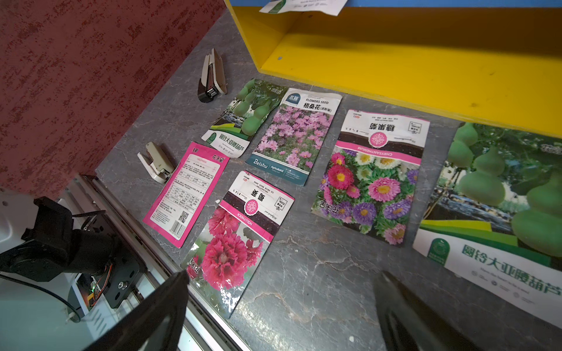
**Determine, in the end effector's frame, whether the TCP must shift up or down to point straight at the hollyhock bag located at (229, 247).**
Shift down.

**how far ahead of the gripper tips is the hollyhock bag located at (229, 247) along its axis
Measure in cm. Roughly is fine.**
About 16 centimeters.

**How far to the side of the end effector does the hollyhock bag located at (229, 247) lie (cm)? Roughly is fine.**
Just about 7 centimeters to the left.

